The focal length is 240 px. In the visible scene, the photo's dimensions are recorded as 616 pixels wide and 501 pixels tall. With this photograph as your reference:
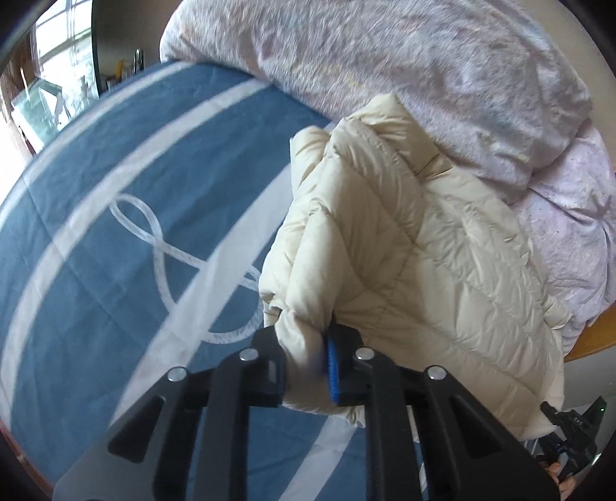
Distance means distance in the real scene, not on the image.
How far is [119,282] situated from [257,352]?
0.123 meters

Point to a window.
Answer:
(46, 77)

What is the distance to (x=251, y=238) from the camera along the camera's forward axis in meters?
0.173

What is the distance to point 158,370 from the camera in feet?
0.378

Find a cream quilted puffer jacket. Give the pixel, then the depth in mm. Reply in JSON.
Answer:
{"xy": [416, 239], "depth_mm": 185}

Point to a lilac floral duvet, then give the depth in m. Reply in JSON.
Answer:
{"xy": [404, 58], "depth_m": 0.188}

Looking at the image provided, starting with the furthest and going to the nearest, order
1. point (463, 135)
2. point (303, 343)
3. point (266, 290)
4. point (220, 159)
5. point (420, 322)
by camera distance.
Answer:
1. point (463, 135)
2. point (220, 159)
3. point (420, 322)
4. point (266, 290)
5. point (303, 343)

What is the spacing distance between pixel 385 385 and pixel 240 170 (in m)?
0.191

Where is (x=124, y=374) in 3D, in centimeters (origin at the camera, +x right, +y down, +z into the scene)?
(-11.9, 8.0, 10.4)

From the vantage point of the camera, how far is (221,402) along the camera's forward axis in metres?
0.054

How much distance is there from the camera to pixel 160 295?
0.442 feet

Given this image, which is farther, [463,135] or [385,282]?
[463,135]

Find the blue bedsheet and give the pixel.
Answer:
[96,216]

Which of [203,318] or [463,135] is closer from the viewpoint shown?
[203,318]

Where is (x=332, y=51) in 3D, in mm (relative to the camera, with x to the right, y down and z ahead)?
(31, -238, 206)

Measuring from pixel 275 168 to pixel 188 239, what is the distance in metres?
0.102

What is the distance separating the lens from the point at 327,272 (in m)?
0.104

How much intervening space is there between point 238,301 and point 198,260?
0.040 m

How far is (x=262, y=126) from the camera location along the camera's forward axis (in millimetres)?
225

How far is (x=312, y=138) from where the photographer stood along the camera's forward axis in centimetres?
19.3

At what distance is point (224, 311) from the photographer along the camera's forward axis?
14.6 cm
